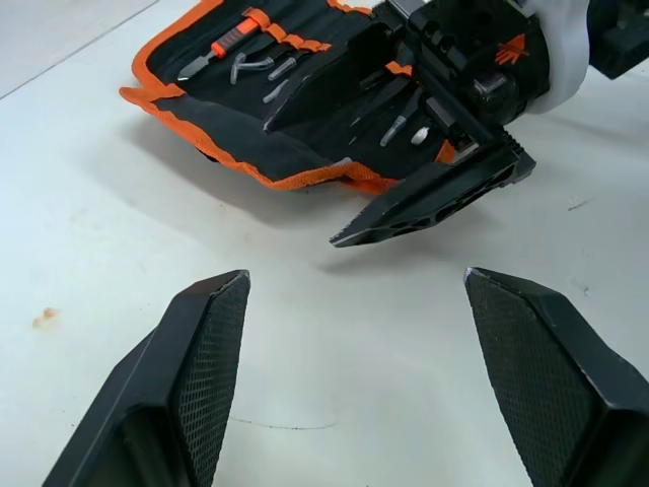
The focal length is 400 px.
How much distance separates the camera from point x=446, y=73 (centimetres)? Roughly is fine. 16 cm
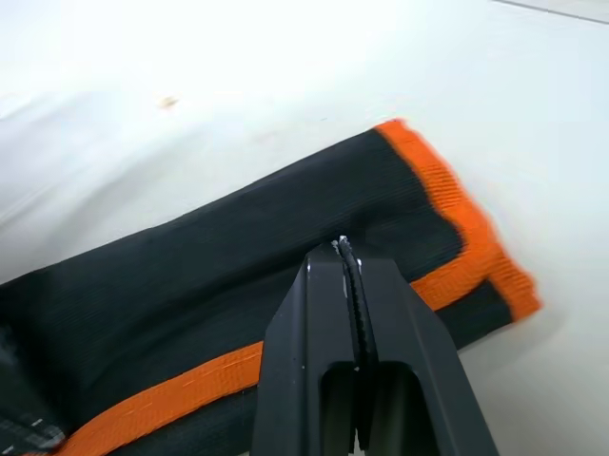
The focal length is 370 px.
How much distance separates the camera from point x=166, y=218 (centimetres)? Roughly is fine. 14 cm
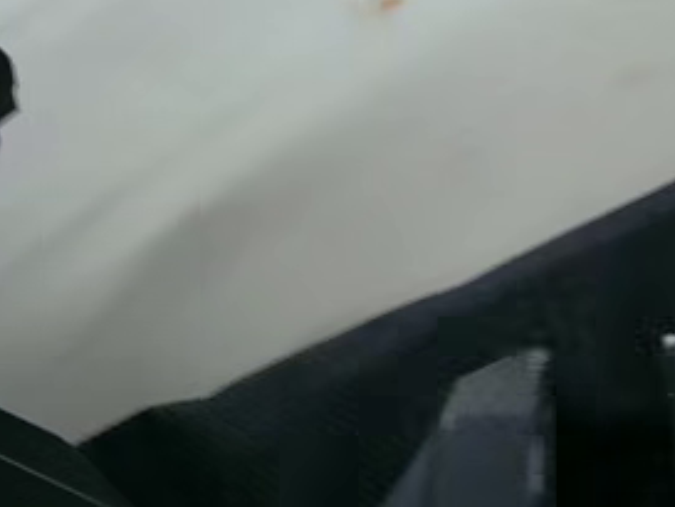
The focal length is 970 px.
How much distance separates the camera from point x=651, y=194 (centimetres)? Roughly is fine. 12 cm
